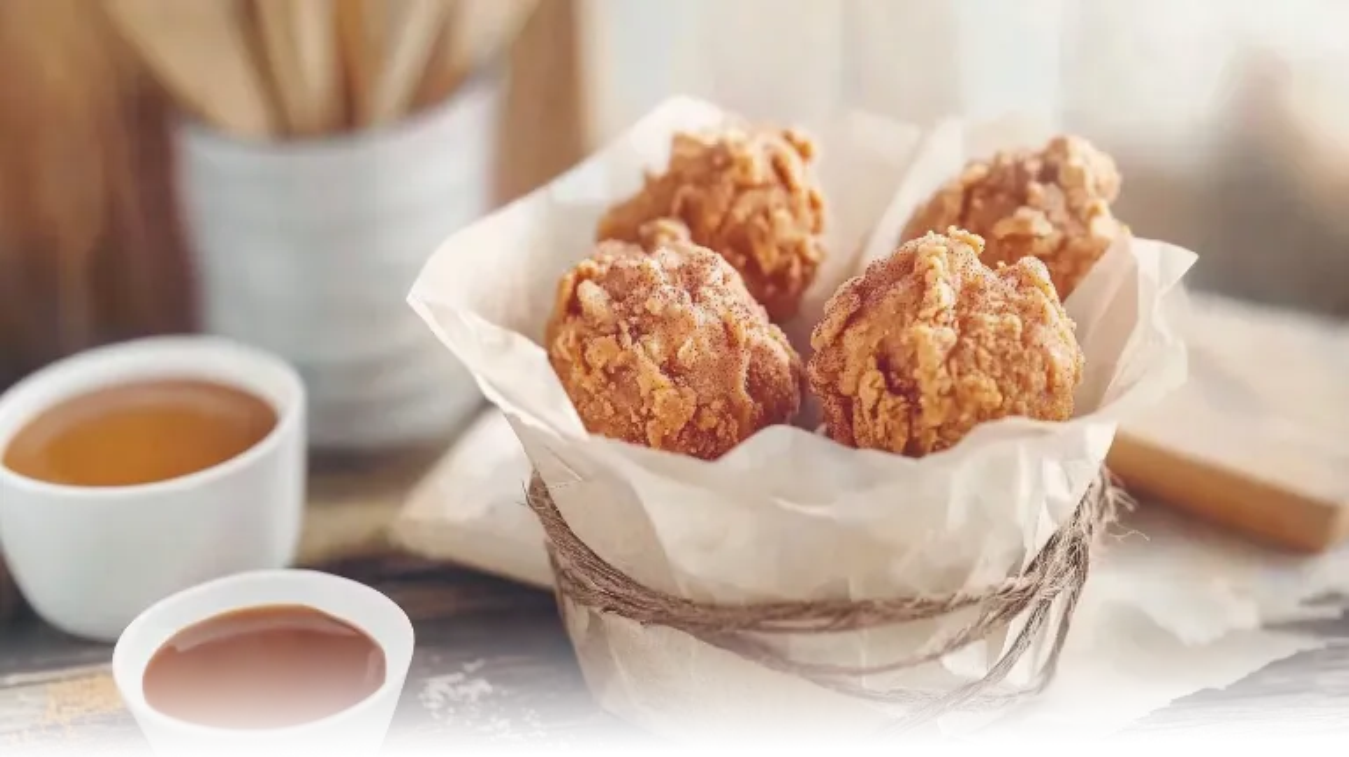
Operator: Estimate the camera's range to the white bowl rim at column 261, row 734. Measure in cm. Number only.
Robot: 50.0
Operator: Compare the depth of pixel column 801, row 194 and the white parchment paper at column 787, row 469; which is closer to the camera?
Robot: white parchment paper at column 787, row 469
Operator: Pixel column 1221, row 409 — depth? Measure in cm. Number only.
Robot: 63.3
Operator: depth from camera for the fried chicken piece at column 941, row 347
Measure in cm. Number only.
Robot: 49.2
